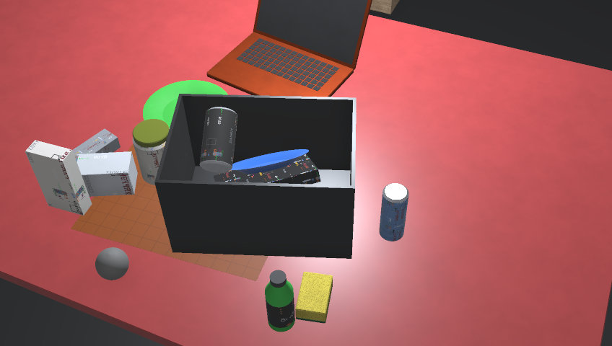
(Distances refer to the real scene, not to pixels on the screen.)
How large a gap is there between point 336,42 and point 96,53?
678 mm

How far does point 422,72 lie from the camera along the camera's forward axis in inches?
74.92

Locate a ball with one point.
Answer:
(112, 263)

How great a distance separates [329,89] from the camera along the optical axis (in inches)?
72.61

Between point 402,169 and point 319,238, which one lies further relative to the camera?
point 402,169

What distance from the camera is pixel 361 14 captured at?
6.042 feet

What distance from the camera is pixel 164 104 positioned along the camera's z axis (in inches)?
71.79

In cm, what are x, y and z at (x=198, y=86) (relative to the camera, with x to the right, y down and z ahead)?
(-28.4, -22.9, 186.1)

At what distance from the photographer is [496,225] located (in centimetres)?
153.5

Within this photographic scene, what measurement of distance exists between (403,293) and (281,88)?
26.91 inches

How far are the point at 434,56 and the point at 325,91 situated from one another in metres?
0.339

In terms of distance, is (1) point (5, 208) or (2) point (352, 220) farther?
(1) point (5, 208)

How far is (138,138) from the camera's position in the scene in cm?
154.6

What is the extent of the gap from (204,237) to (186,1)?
97.4 cm

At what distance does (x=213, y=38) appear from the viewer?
2.027 metres

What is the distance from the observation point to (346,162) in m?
1.635

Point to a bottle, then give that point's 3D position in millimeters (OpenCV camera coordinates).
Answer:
[280, 302], at (-47, 237, 1291)

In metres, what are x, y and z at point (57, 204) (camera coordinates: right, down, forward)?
(-0.556, 0.070, 1.580)

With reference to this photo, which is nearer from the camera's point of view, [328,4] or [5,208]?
[5,208]
